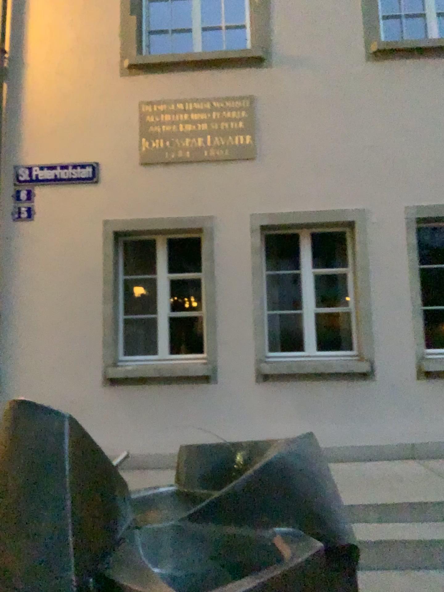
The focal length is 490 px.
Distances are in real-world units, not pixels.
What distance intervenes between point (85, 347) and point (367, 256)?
2815 mm

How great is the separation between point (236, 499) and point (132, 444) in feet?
10.7

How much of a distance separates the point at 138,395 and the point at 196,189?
2.06 m

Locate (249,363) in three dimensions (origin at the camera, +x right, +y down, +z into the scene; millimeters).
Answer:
(268, 685, 4613)

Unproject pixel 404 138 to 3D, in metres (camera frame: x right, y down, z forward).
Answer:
(1.79, -1.47, 4.84)

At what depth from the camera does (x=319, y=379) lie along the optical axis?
15.0 feet

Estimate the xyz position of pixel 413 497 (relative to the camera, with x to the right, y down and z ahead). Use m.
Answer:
(1.28, 1.38, 3.29)

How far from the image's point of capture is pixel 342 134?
16.1ft

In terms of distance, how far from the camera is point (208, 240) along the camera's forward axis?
481 cm

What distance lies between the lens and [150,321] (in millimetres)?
4914

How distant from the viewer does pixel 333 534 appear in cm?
150

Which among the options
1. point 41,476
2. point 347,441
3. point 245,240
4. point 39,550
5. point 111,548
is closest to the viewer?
point 39,550

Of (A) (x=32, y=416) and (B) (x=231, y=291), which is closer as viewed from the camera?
(A) (x=32, y=416)

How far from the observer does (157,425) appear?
459 cm

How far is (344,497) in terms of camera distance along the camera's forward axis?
331 centimetres

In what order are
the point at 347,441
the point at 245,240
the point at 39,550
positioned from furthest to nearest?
the point at 245,240, the point at 347,441, the point at 39,550

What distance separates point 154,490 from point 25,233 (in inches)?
143

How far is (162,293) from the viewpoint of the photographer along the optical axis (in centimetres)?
494

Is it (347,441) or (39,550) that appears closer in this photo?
(39,550)

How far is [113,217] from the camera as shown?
16.0ft

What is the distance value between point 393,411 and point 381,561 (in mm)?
1802

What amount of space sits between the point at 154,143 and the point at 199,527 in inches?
161

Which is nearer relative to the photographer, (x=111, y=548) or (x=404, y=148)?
(x=111, y=548)
